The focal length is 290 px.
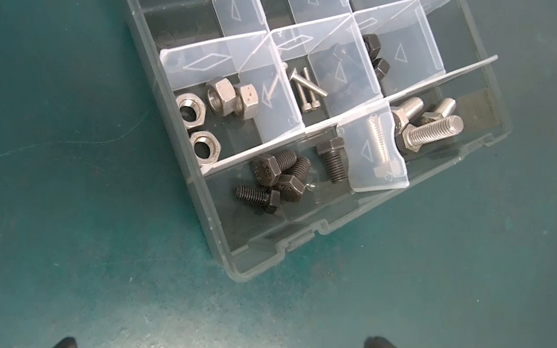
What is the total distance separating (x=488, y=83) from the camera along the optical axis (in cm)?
31.5

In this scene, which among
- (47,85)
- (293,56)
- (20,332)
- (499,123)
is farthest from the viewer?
(499,123)

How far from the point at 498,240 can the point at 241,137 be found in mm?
300

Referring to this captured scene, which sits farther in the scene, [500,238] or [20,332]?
[500,238]

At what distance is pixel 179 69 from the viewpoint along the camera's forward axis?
183mm

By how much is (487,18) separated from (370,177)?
0.294 m

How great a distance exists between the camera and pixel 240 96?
0.212m

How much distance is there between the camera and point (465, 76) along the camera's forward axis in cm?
32.8

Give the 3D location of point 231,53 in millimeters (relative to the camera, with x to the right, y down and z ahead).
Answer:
(-33, -74, 197)

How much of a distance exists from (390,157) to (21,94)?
0.256 m

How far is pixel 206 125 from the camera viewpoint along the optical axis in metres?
0.218

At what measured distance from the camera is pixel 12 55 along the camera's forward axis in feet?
0.540

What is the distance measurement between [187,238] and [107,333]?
76 mm

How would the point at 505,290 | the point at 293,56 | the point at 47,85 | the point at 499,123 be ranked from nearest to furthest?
the point at 47,85 < the point at 293,56 < the point at 499,123 < the point at 505,290

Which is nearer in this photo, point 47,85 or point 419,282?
point 47,85

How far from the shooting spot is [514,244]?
0.367 m

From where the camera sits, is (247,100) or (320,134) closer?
(247,100)

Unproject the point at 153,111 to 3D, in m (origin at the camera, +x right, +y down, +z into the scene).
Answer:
(-0.092, -0.043, 0.203)

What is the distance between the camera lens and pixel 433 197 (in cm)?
32.2

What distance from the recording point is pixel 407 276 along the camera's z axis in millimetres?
290

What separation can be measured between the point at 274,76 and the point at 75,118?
0.136 metres

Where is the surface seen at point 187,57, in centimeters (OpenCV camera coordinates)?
(-5.6, -6.5, 17.3)

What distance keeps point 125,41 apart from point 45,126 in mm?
80
